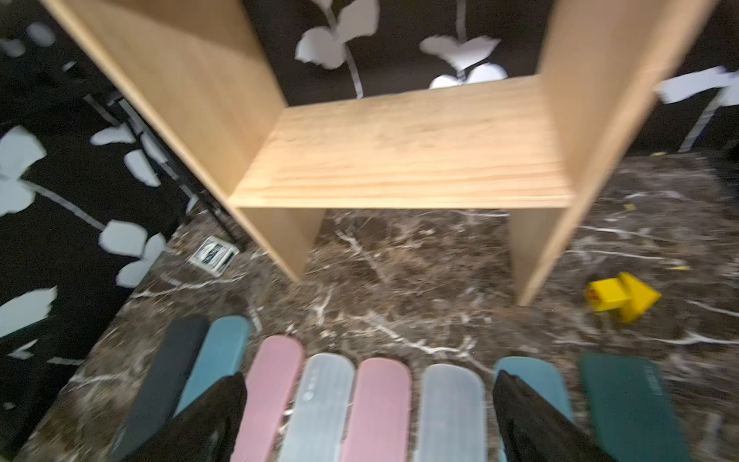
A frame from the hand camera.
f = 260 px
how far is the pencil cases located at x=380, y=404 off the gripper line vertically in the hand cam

10.1 in down

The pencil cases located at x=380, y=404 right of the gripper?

Yes

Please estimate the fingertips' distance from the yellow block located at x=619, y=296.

16.0 in

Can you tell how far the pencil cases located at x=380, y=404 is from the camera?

13.7 in

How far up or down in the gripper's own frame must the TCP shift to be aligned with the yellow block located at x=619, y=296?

4.9 in down

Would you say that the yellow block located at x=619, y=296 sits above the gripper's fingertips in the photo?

Yes

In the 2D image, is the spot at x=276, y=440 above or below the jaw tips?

Below

